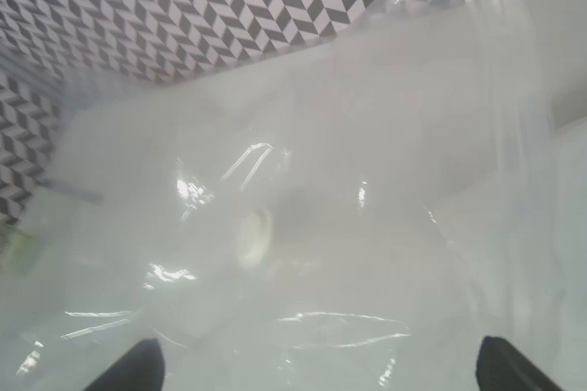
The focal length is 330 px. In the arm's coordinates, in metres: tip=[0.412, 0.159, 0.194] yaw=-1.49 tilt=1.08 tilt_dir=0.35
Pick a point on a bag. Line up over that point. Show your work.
Bag: at (317, 264)
Spot straight below the gripper: (402, 362)
Offset right in the picture ≈ -0.059 m
Offset up in the picture ≈ 0.068 m
Picture right, in the arm's axes = (cos(yaw), sin(yaw)) = (cos(-1.49), sin(-1.49)) = (0.081, -0.997)
Picture up, in the arm's axes = (-sin(yaw), cos(yaw)) = (0.997, 0.081)
Move = offset right × picture right + offset up × picture up = -0.059 × (0.081, -0.997) + 0.068 × (0.997, 0.081) = (0.063, 0.064) m
Goal = tip + move = (0.412, 0.159) + (0.063, 0.064) = (0.475, 0.223) m
Length of the move = √(0.063² + 0.064²) = 0.090 m
Lined up already (within 0.02 m)? 0.090 ≥ 0.02, so no
